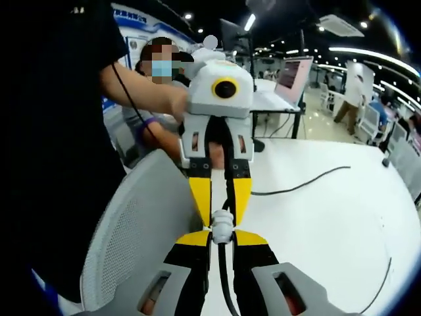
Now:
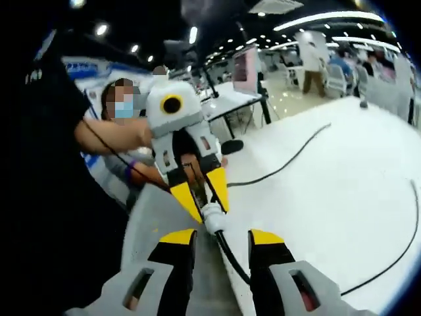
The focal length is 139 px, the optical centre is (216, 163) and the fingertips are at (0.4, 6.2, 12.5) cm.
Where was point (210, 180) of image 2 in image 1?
[234, 186]
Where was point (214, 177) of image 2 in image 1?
[240, 186]
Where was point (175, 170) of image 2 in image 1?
[202, 159]
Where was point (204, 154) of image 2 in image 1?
[237, 156]
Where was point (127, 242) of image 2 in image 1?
[115, 201]
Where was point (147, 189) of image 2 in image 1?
[156, 155]
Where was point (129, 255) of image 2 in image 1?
[112, 215]
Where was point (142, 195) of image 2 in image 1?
[149, 158]
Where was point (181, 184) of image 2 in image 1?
[204, 178]
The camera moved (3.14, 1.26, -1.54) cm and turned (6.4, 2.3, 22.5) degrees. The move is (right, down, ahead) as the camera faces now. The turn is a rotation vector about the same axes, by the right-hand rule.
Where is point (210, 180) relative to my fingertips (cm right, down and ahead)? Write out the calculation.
Same point in image 1: (234, 186)
Lens distortion: small
With the camera's turn undone = (234, 186) rotated by (-6.4, -2.3, -22.5) degrees = (239, 194)
Parallax in x = 239 − 210 = 29 px
Pixels from centre = 239 − 216 = 23 px
Depth = (focal length × move right − pixels from centre × move ahead) / parallax = (139 × 3.14 − 23 × (-1.54)) / 29 = (436.46 − (-35.42)) / 29 = 471.88 / 29 = 16.3 cm
Right of the camera = (x − centre x) × depth / focal length = (210 − 216) × 16.3 / 139 = -0.7 cm
Down from the camera = (y − centre y) × depth / focal length = (180 − 163) × 16.3 / 139 = 2.0 cm
Offset = (right, down, depth) − fingertips = (-0.7, 2.0, 16.3) − (0.4, 6.2, 12.5) = (-1.1, -4.2, 3.8) cm
Would closing now pinch that exact spot? no
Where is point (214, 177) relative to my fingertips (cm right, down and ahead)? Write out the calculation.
Same point in image 1: (240, 186)
Lens distortion: small
With the camera's turn undone = (240, 186) rotated by (-6.4, -2.3, -22.5) degrees = (245, 192)
Parallax in x = 245 − 214 = 31 px
Pixels from centre = 245 − 216 = 29 px
Depth = (focal length × move right − pixels from centre × move ahead) / parallax = (139 × 3.14 − 29 × (-1.54)) / 31 = (436.46 − (-44.66)) / 31 = 481.12 / 31 = 15.5 cm
Right of the camera = (x − centre x) × depth / focal length = (214 − 216) × 15.5 / 139 = -0.2 cm
Down from the camera = (y − centre y) × depth / focal length = (177 − 163) × 15.5 / 139 = 1.6 cm
Offset = (right, down, depth) − fingertips = (-0.2, 1.6, 15.5) − (0.4, 6.2, 12.5) = (-0.6, -4.6, 3.0) cm
Would closing now pinch that exact spot? no
